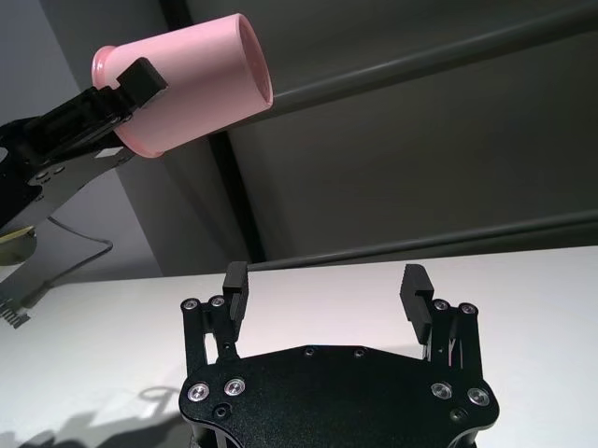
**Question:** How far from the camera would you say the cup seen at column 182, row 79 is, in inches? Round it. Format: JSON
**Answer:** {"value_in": 8}

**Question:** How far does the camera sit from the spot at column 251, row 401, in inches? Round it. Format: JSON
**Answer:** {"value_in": 4}

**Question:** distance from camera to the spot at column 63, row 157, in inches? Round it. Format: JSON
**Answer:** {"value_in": 8}

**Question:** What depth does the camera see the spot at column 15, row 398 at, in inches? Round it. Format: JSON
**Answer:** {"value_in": 16}

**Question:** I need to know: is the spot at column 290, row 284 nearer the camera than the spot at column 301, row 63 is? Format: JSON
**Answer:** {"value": true}

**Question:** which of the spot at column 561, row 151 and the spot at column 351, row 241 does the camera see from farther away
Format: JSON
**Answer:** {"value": "spot at column 351, row 241"}

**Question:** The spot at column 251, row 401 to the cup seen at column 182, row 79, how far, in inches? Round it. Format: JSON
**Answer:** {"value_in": 7}

